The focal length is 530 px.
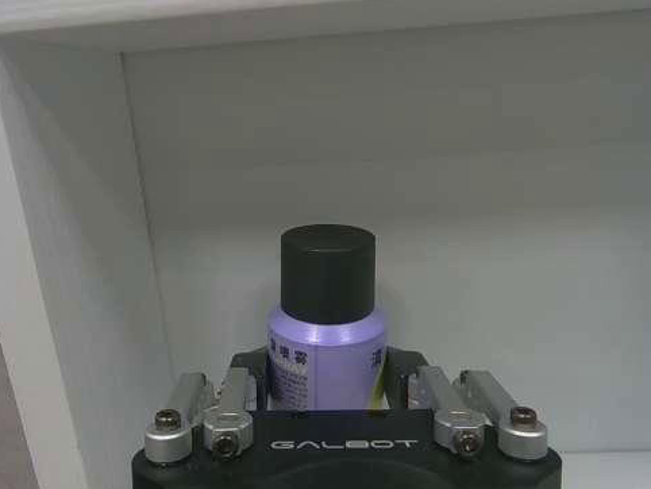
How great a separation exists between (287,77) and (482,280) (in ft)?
0.390

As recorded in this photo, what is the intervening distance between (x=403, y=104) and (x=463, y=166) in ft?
0.117

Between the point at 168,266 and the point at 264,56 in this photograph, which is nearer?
the point at 264,56

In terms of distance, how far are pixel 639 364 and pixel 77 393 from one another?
232mm

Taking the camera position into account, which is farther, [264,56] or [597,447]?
[597,447]

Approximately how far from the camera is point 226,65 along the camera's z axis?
208 millimetres

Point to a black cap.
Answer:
(328, 276)

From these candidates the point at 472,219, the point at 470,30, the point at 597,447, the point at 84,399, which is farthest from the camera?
the point at 597,447

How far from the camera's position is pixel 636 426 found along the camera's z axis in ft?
0.827

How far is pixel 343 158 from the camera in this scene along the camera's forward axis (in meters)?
0.219

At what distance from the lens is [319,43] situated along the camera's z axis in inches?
8.16

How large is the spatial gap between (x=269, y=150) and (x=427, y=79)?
6.8 cm

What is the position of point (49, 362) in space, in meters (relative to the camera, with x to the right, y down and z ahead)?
(-0.081, 0.034, 0.151)

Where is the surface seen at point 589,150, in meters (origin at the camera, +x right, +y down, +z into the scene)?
(0.105, -0.038, 0.217)

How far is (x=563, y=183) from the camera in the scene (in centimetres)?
22.1

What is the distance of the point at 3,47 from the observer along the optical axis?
130mm

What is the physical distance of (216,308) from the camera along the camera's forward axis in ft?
0.785

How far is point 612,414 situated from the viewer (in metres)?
0.251
